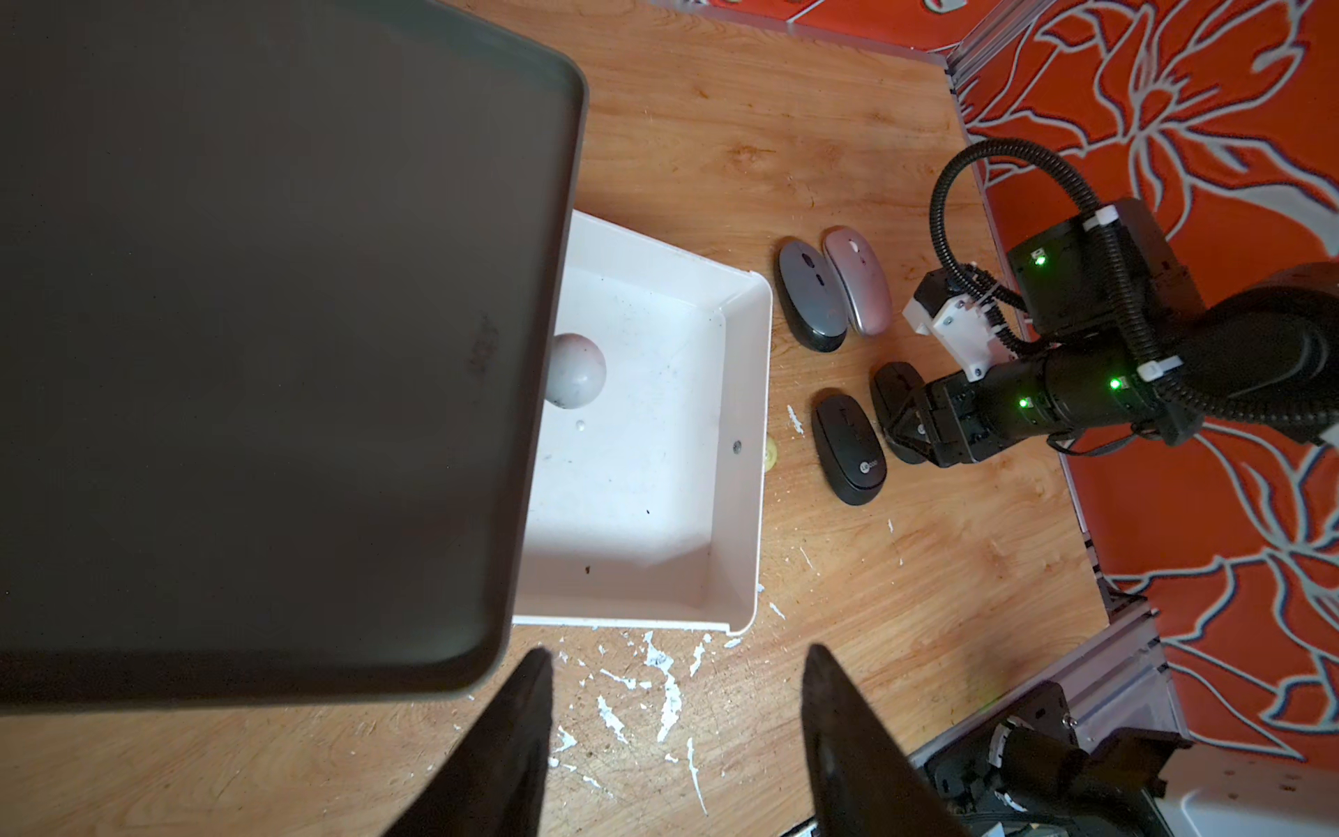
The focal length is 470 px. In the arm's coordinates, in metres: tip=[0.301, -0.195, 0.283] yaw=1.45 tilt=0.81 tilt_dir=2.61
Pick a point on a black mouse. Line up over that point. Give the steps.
Black mouse: at (848, 448)
Spot straight below the gripper: (604, 625)
Gap right in the picture ≈ 0.272 m
Gap up in the picture ≈ 0.100 m
Picture right, in the arm's axes = (cos(yaw), sin(yaw)) = (cos(1.45), sin(1.45)) = (0.121, 0.993)
Picture up, in the arm's axes = (-sin(yaw), cos(yaw)) = (-0.993, 0.121)
Move = gap right × picture right + gap up × picture up = 0.272 × (0.121, 0.993) + 0.100 × (-0.993, 0.121) = (-0.066, 0.282) m
New position = tip + move = (0.301, -0.195) + (-0.066, 0.282) = (0.235, 0.087) m
Length of the move = √((-0.066)² + 0.282²) = 0.290 m
Already lined up (within 0.02 m)? 0.290 ≥ 0.02, so no
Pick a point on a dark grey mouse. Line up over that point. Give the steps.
Dark grey mouse: at (810, 304)
Spot straight below the gripper: (604, 625)
Gap right in the picture ≈ 0.236 m
Gap up in the picture ≈ 0.226 m
Picture right, in the arm's axes = (cos(yaw), sin(yaw)) = (cos(1.45), sin(1.45)) = (0.121, 0.993)
Picture up, in the arm's axes = (-sin(yaw), cos(yaw)) = (-0.993, 0.121)
Move = gap right × picture right + gap up × picture up = 0.236 × (0.121, 0.993) + 0.226 × (-0.993, 0.121) = (-0.196, 0.262) m
New position = tip + move = (0.301, -0.195) + (-0.196, 0.262) = (0.105, 0.067) m
Length of the move = √((-0.196)² + 0.262²) = 0.327 m
Already lined up (within 0.02 m)? 0.327 ≥ 0.02, so no
